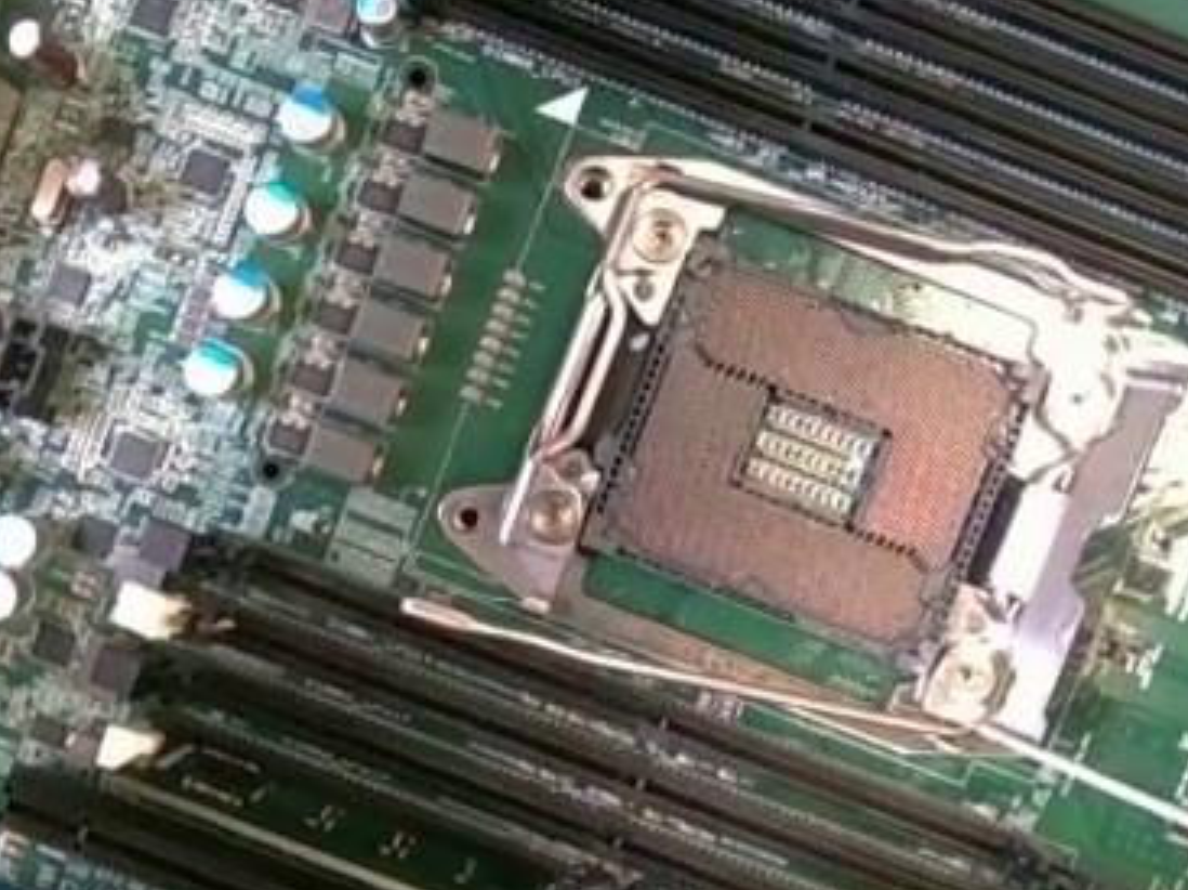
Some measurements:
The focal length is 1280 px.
[request] How much is the width of the empty processor socket, in meters? Format: JSON
[reply] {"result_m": 0.058}
[request] Compute the depth of the empty processor socket in camera coordinates. Give it in meters. Format: JSON
[reply] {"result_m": 0.202}
